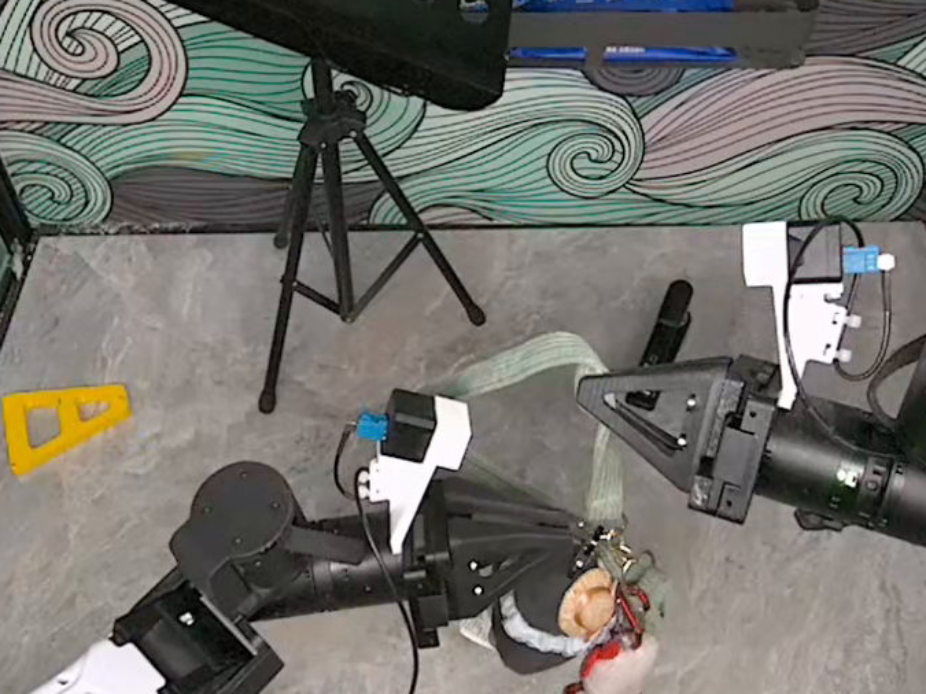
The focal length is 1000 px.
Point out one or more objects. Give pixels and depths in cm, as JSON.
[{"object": "yellow plastic triangle frame", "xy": [50, 424], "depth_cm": 103.7}]
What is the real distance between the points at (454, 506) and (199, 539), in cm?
15.8
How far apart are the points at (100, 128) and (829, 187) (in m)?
0.879
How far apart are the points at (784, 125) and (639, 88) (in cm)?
18.1
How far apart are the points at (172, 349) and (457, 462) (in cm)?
63.3
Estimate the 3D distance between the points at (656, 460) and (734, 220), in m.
0.808
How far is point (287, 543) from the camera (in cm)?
53.0
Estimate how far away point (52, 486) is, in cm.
100.5
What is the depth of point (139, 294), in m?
1.171
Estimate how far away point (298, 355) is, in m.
1.122
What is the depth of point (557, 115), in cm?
114.0
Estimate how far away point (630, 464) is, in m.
1.025
